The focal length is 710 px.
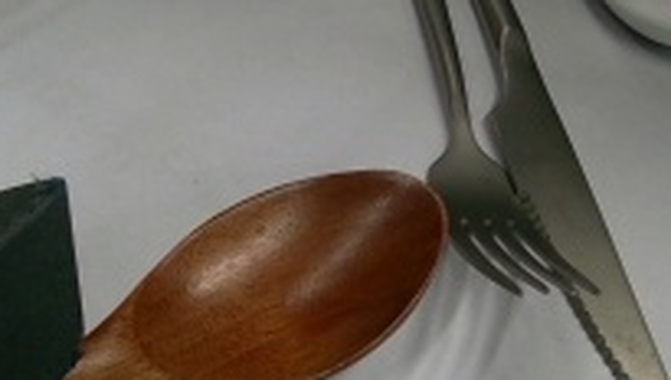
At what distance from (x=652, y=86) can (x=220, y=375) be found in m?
0.16

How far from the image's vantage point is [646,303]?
0.542 ft

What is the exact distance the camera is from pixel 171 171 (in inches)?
6.70

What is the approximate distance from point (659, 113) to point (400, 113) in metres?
0.08

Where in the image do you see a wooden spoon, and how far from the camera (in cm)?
(263, 289), 14.2 cm

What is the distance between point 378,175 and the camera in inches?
6.14

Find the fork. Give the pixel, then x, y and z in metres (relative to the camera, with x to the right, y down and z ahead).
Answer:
(453, 135), at (0.031, -0.014, 0.187)

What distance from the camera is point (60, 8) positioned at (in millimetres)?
200

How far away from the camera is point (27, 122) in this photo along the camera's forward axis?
0.17 meters

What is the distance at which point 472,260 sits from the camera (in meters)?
0.16

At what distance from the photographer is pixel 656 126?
0.671ft

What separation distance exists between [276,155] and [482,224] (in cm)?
5.3

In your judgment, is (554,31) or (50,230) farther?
(554,31)

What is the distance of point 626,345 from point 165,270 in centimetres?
9.9

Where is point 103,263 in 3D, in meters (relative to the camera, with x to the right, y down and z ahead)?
(-0.049, 0.015, 0.153)

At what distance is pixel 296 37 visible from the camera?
20.7 centimetres

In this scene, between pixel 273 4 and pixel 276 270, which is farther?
pixel 273 4

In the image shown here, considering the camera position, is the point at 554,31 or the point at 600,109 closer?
the point at 600,109

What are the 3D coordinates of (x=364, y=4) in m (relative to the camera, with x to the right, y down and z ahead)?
(0.009, -0.058, 0.221)
